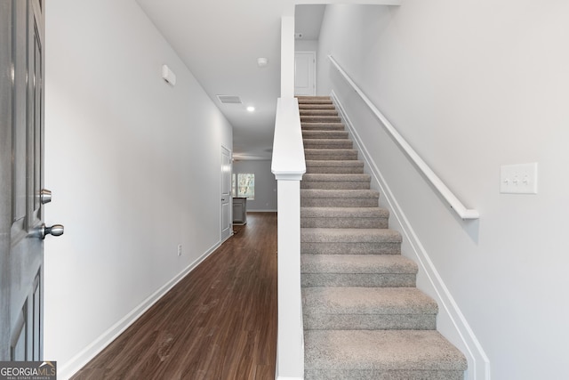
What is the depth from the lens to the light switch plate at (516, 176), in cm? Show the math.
Opposite edges: (499, 178), (537, 178)
True span across the view ≈ 15.6 cm
Span in the image = 537 - 499 = 38 px
Focal length ≈ 260 px
Distance from the camera = focal length × true span / span in the image = 260 × 15.6 / 38 = 106.7 cm
